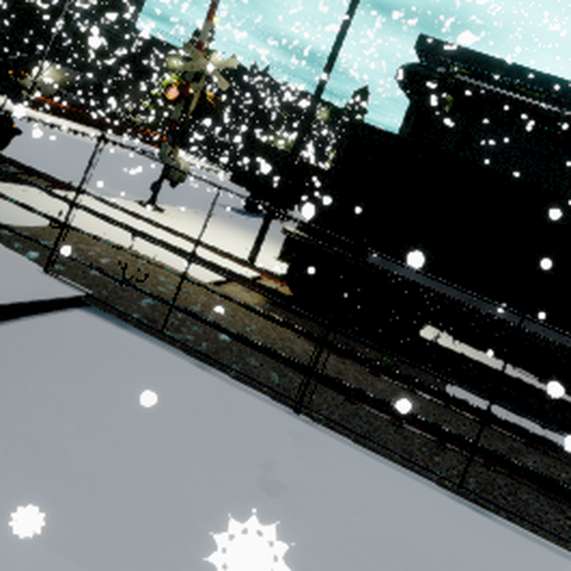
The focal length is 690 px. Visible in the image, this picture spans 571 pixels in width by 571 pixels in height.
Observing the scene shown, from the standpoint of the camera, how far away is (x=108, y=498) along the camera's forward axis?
6.12m

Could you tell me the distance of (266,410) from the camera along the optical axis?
8.75 metres

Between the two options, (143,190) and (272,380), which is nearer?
(272,380)

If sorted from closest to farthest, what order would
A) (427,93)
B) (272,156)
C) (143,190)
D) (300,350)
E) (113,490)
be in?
(113,490) → (300,350) → (143,190) → (427,93) → (272,156)

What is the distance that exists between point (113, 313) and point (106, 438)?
3.06 m

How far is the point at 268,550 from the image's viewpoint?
61.7 inches

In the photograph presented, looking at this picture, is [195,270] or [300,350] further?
[195,270]

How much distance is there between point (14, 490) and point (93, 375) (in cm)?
212

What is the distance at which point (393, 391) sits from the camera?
1129 centimetres

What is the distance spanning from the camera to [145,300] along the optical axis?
10390 mm

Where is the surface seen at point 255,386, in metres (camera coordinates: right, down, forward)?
(-0.35, 1.15, 9.17)

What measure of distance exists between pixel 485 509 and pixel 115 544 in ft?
14.6

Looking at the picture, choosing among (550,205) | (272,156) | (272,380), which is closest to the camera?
(272,380)

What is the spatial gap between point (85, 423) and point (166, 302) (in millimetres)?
3775

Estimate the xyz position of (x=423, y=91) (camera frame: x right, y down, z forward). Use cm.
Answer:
(635, -895, 3019)

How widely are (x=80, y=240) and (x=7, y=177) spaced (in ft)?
16.3

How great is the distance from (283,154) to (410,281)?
20.0 m

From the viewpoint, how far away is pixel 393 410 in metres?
9.73

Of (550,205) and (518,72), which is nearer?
(550,205)

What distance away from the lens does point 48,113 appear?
45.7 m

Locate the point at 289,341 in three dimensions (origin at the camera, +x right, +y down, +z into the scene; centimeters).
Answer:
(10, 78, 1162)

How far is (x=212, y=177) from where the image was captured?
53938 mm

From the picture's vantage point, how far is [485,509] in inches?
330
